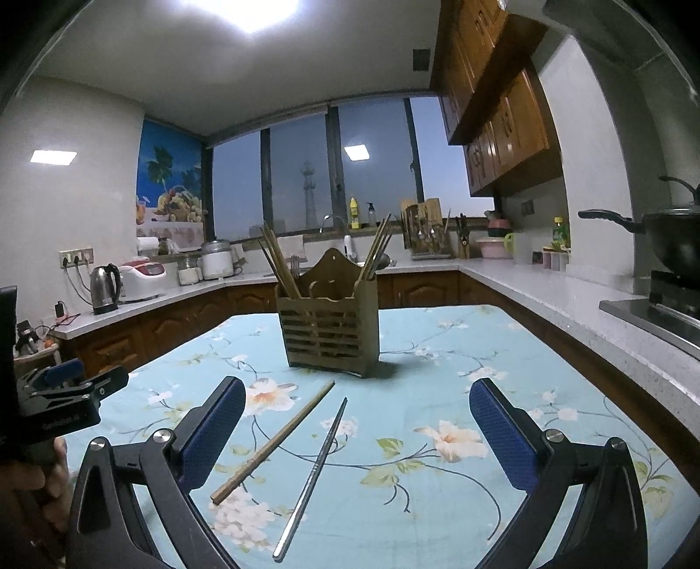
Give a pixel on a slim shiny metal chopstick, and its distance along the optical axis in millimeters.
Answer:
(313,477), 192 millimeters

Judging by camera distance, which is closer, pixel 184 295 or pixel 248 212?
pixel 184 295

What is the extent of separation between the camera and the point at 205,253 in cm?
183.1

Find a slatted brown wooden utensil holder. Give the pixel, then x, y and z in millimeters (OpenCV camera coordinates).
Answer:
[327,329], at (-40, 42, 386)

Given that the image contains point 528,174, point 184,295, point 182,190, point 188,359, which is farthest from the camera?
point 182,190

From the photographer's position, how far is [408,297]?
1.424 m

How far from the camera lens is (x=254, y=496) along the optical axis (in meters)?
0.166

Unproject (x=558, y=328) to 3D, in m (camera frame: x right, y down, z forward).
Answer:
(0.371, 0.052, 0.389)

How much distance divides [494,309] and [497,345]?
0.248 meters

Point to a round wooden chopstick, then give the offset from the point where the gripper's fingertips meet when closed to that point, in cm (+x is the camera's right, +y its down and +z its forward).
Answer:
(274,442), offset (-8.4, 10.7, 10.7)

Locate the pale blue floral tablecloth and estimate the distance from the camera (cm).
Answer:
(438, 377), 34.9 cm

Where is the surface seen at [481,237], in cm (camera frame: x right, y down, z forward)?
(87.3, -44.1, 169.9)

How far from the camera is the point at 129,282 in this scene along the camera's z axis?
1026mm

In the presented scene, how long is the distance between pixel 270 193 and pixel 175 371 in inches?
83.35

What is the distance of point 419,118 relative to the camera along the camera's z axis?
1832 millimetres

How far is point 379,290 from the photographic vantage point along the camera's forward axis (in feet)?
4.736

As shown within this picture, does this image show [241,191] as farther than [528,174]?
Yes

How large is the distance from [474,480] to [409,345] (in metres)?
0.314

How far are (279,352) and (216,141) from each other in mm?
2656

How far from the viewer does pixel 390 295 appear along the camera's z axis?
1.438 meters

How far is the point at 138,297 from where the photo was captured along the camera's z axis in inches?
42.11
